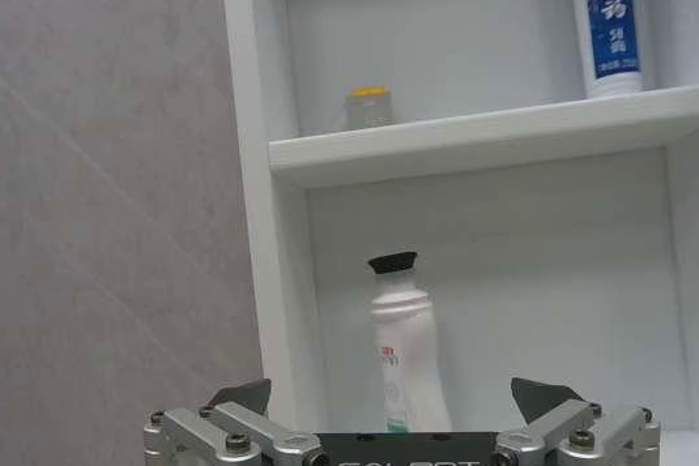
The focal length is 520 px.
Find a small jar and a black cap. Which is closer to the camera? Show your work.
Small jar: pixel (369, 108), depth ≈ 37.3 cm
Black cap: pixel (393, 263), depth ≈ 33.3 cm
Depths: 33.3 < 37.3
Closer to the camera: black cap
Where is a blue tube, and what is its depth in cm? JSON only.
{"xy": [614, 15], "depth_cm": 33.8}
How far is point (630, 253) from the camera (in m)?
0.379
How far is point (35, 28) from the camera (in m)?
0.421
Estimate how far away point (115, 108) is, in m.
0.413
